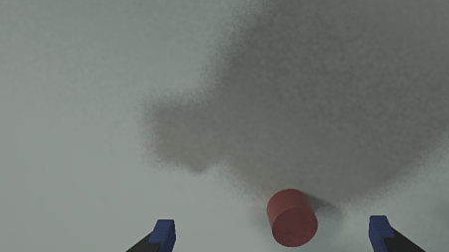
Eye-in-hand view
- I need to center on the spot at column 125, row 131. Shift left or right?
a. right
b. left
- b.
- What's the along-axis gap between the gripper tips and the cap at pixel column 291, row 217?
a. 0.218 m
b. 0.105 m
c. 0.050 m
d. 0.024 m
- d.
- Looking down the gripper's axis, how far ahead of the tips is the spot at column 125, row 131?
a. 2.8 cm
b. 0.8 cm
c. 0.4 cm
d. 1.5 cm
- a.
